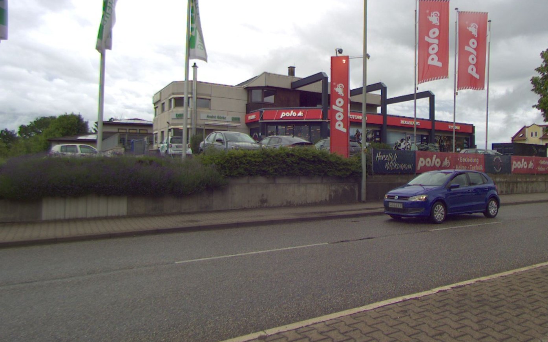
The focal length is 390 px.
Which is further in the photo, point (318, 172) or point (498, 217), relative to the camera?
point (318, 172)

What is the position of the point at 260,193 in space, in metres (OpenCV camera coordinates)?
(-0.43, 0.73, 13.03)

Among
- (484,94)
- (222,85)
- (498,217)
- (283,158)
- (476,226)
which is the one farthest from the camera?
(222,85)

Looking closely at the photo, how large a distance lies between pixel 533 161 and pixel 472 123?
24.6 m

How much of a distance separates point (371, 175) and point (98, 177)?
9968 mm

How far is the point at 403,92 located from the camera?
43901 millimetres

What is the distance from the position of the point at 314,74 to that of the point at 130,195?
26.4 metres

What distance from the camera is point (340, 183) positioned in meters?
14.6

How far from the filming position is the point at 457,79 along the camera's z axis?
18853 millimetres

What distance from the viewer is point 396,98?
45048 millimetres

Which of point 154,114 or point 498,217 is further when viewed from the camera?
point 154,114

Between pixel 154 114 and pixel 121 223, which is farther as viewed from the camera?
pixel 154 114

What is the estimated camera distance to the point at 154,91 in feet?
138

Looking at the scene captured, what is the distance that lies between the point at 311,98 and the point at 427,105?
1288 cm

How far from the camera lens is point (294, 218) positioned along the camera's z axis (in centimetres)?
1100

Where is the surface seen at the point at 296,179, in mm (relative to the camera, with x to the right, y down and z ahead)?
(831, 276, 13847)

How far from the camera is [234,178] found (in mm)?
12679

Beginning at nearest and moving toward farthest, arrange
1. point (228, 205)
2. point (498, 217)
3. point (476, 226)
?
point (476, 226)
point (498, 217)
point (228, 205)

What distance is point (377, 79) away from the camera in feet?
124

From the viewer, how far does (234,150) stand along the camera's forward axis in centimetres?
1266

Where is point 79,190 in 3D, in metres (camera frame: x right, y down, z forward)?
(-5.03, 0.48, 10.42)

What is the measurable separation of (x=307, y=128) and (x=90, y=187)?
25849 millimetres

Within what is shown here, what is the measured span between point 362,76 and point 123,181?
9.24 metres
